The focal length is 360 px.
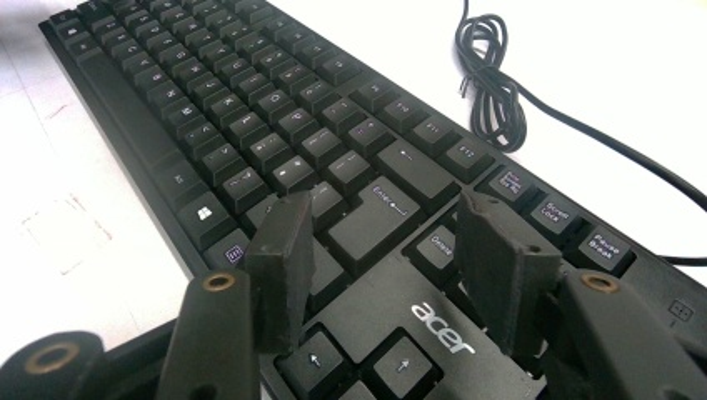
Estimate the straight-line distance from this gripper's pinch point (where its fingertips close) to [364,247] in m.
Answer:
0.022

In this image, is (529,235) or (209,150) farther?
(209,150)

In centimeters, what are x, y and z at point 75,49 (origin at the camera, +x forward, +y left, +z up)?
(22.0, 16.9, 9.2)

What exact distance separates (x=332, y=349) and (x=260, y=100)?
0.401ft

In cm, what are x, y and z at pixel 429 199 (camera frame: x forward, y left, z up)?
(14.0, -2.9, 0.0)

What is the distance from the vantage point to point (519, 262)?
0.070m

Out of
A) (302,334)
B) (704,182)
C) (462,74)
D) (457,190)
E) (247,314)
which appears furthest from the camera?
(462,74)

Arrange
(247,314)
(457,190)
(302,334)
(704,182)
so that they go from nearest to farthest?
(247,314), (302,334), (457,190), (704,182)

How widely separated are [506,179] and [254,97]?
125 millimetres

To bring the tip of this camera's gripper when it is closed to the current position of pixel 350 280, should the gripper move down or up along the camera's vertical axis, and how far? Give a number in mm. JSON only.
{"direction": "down", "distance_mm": 22}

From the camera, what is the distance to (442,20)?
255 millimetres

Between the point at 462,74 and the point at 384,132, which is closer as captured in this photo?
the point at 384,132

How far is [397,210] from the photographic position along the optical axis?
0.138 metres

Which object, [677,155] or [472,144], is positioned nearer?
[472,144]

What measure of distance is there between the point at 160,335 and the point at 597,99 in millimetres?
236

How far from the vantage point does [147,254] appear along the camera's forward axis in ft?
0.513

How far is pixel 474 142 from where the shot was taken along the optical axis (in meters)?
0.155

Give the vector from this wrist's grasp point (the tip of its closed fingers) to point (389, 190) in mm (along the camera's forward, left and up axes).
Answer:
(31, -6, 10)

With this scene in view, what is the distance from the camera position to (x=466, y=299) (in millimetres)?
122

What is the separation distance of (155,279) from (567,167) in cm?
19.4

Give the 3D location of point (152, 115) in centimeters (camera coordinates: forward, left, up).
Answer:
(18.4, 10.2, 4.3)

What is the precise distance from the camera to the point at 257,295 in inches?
2.78

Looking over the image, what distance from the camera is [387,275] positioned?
0.420 ft

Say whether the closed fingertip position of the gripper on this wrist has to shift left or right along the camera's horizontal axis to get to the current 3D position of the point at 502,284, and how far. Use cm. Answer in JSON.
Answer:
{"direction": "right", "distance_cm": 2.2}

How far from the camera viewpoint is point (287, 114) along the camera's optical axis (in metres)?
0.177

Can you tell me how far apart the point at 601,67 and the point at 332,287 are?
0.215m
